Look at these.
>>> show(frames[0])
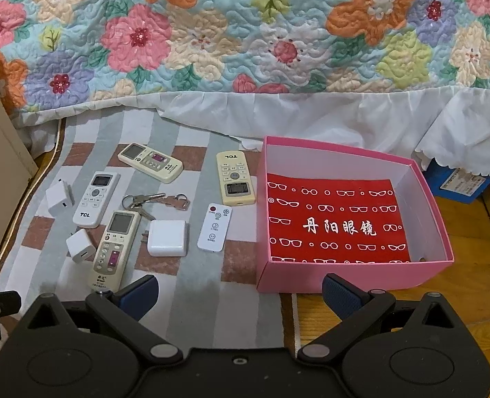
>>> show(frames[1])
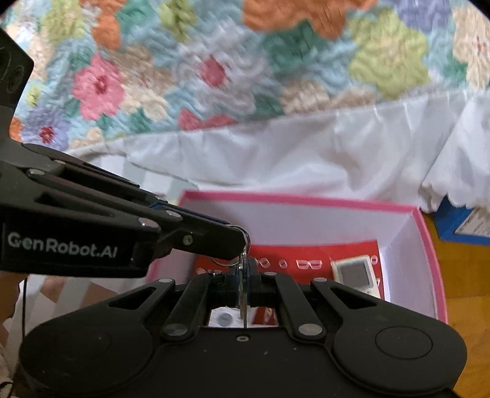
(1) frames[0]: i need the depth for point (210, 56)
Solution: About 16.8 in from the camera.
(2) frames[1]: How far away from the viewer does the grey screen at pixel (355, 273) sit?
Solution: That's 9.6 in.
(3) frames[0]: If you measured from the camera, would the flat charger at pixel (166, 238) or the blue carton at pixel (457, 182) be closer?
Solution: That would be the flat charger.
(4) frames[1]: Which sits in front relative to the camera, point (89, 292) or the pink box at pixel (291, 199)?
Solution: The pink box at pixel (291, 199) is the nearer one.
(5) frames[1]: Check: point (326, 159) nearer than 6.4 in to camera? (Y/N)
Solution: N
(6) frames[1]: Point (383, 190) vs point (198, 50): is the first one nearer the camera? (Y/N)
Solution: N
